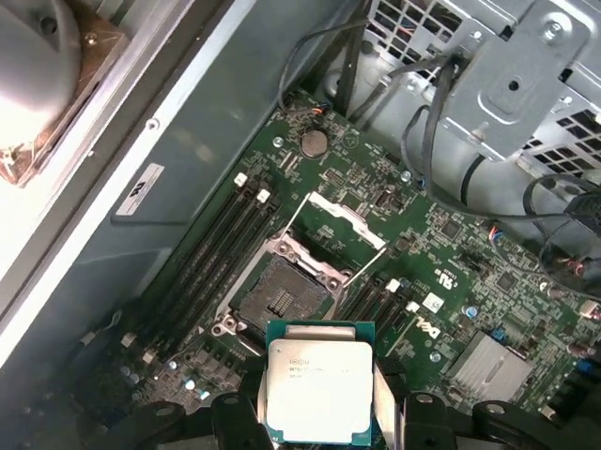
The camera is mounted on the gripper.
Depth estimate for the open socket located at (283,298), please. No need to be exact. about 29 cm
What distance separates the motherboard located at (451,280) from the camera? No need to be exact. about 29 cm
Distance of the point at (435,82) from camera < 20 cm? no
How far is the point at (569,200) from me, looking through this camera? No need to be exact. about 30 cm
Give the depth of the point at (293,250) relative to the camera. No need to be exact. about 28 cm
